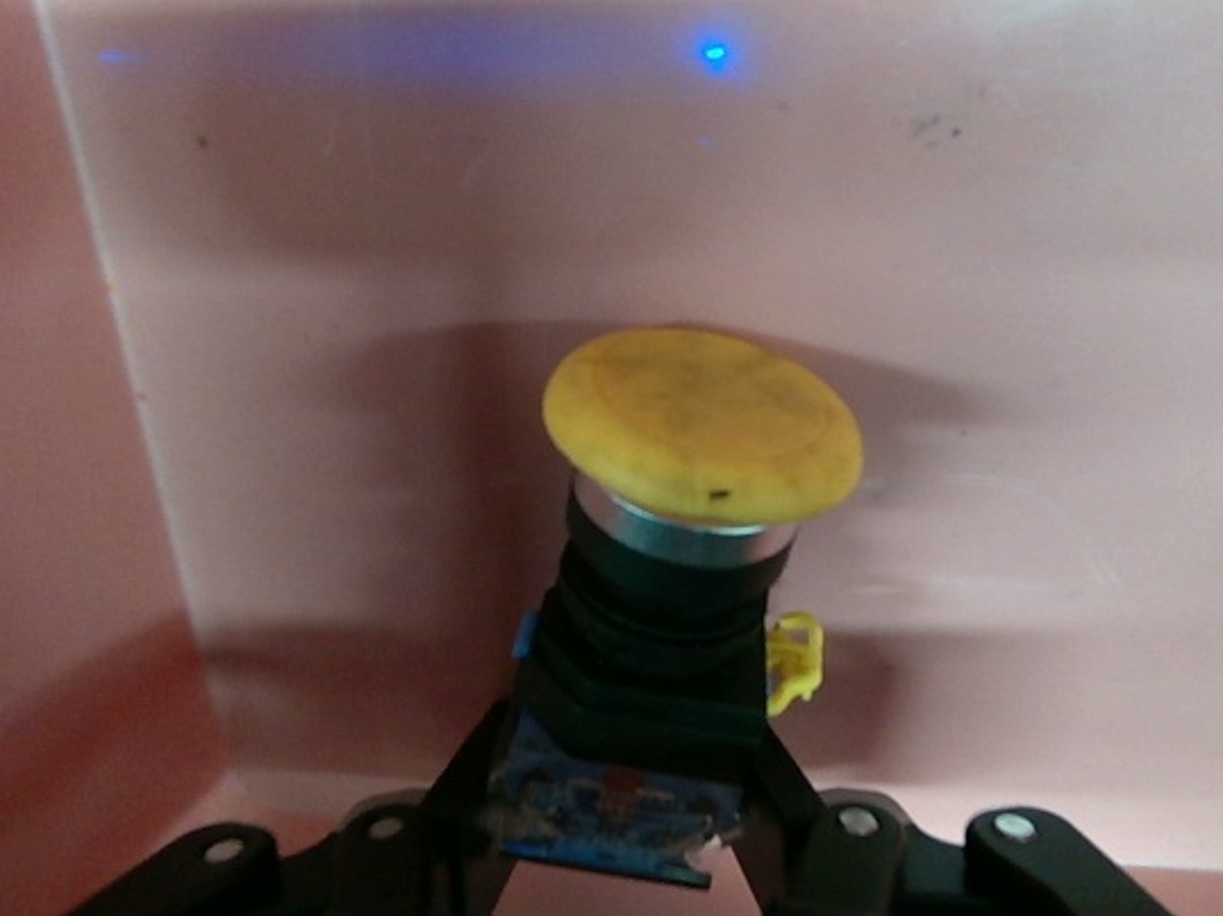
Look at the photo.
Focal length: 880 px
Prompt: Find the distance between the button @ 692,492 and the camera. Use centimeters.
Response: Roughly 10.0 centimeters from the viewpoint.

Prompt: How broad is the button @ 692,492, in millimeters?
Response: Something like 39 millimeters.

